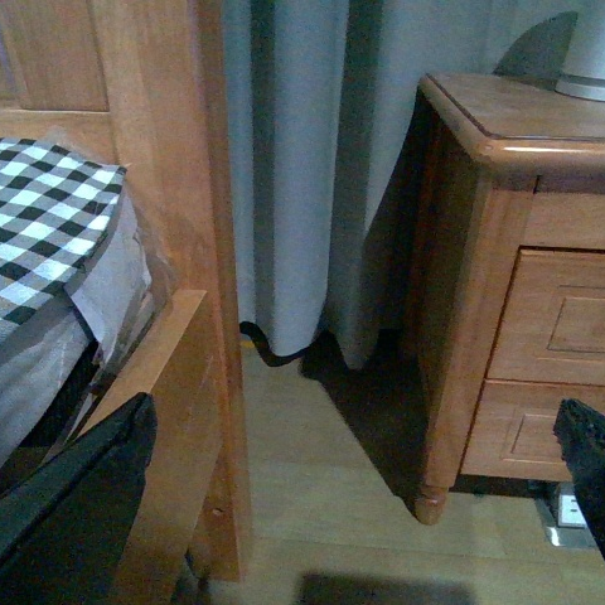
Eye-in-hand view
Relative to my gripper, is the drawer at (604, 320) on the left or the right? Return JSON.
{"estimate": "right"}
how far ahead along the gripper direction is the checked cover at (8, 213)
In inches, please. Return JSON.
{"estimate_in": 6.8}
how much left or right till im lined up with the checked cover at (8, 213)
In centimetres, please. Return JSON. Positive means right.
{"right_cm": -16.5}
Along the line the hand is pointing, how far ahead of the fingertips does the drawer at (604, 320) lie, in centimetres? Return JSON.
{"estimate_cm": 31.5}
